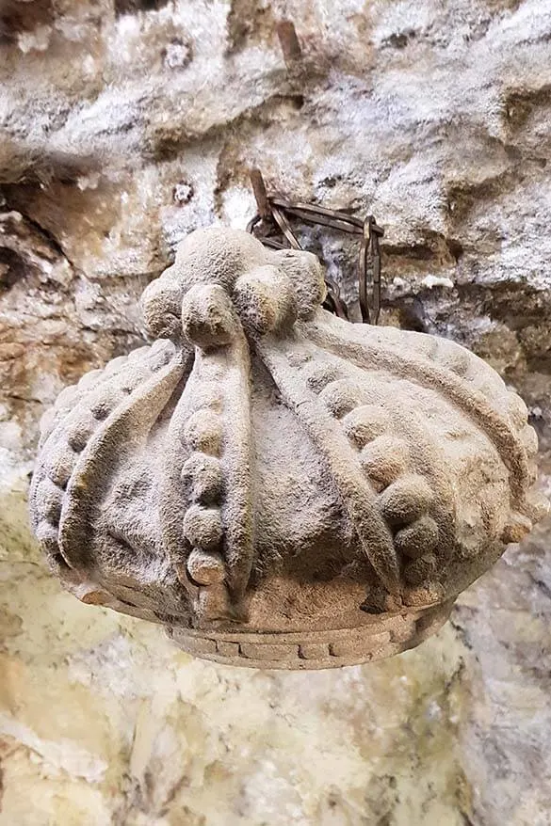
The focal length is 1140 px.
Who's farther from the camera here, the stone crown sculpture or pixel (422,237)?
pixel (422,237)
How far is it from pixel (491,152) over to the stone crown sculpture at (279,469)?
0.495 metres
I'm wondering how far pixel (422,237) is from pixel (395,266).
0.045 metres
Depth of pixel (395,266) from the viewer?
1.223 metres
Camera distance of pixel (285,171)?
1.249 metres
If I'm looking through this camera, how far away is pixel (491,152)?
1.171 metres
